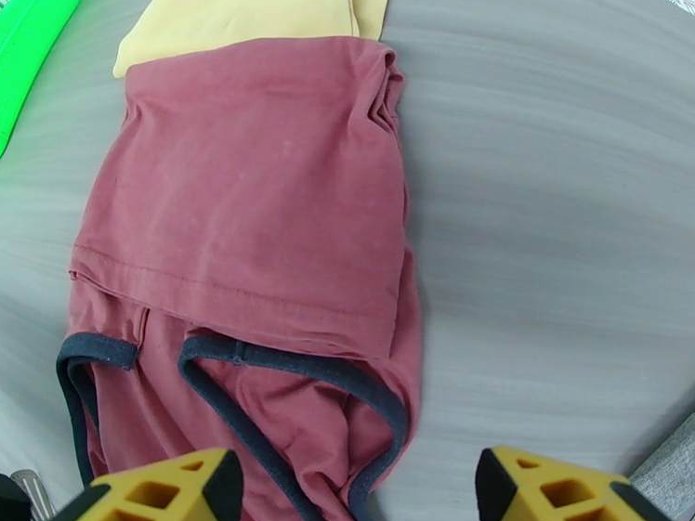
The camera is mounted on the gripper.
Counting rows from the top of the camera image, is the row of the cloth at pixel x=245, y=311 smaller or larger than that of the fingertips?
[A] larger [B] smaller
[B]
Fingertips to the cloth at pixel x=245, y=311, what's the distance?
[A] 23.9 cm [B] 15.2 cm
[B]
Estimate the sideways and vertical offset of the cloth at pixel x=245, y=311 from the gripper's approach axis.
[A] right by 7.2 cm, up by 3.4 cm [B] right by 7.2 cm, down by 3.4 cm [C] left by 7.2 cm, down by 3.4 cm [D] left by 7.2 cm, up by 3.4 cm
[C]
